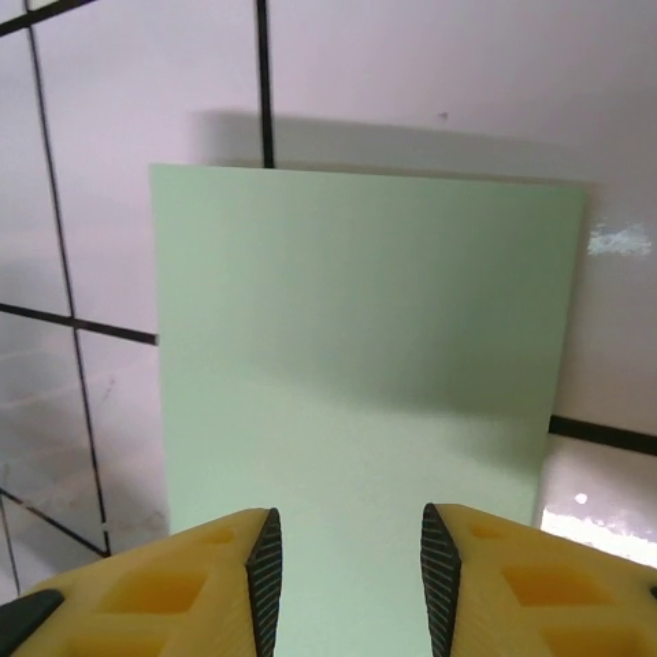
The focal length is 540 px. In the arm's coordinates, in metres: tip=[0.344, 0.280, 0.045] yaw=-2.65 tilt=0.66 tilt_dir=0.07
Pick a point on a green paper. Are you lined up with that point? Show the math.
Green paper: at (353, 368)
Spot straight below the gripper: (439, 462)
Error right in the image ≈ -0.022 m
Error up in the image ≈ 0.019 m
Image right, in the arm's axes = (cos(yaw), sin(yaw)) = (cos(-2.65), sin(-2.65)) = (-0.882, -0.472)
Image up, in the arm's axes = (-sin(yaw), cos(yaw)) = (0.472, -0.882)
Move = error right · image right + error up · image up = -0.022 · (-0.882, -0.472) + 0.019 · (0.472, -0.882) = (0.028, -0.006) m
Goal = tip + move = (0.344, 0.280) + (0.028, -0.006) = (0.372, 0.274) m
Length of the move = √(0.028² + (-0.006)²) = 0.029 m
Lined up (within 0.02 m)? 0.029 ≥ 0.02, so no
